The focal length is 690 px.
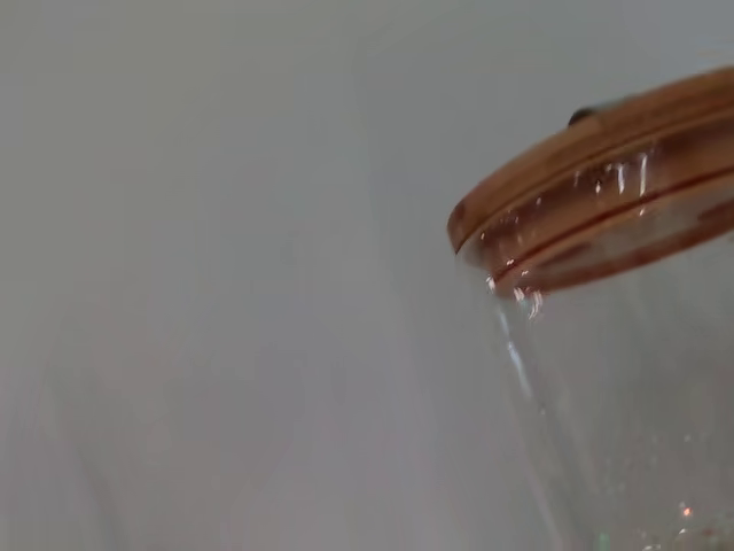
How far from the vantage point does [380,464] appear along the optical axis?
1.608 feet

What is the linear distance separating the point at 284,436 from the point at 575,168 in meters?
0.35

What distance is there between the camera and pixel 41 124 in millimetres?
690

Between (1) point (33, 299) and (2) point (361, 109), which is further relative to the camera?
(1) point (33, 299)

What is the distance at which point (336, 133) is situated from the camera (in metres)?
0.52

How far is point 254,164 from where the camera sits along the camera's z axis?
0.55m

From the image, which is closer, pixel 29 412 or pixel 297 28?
pixel 297 28

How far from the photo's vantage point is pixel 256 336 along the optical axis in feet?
1.78

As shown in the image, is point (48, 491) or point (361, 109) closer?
point (361, 109)

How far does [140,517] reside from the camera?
0.59 metres

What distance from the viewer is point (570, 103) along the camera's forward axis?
0.42 m

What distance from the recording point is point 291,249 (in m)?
0.53

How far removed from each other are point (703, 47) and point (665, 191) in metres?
0.18

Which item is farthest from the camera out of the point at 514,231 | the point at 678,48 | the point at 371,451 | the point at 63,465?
the point at 63,465

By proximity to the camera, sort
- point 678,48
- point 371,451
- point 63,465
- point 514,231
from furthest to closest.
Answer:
1. point 63,465
2. point 371,451
3. point 678,48
4. point 514,231

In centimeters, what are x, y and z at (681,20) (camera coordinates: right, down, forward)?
(16.7, -14.0, 38.1)

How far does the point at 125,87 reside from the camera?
626mm

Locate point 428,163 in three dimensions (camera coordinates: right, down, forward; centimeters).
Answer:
(3.7, -7.9, 47.9)

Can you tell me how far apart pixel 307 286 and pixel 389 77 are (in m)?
0.16

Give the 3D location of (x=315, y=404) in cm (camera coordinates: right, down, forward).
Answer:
(-4.4, 9.4, 51.6)

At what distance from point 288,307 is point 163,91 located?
0.23 metres

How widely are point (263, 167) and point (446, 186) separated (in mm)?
159

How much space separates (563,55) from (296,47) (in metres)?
0.21
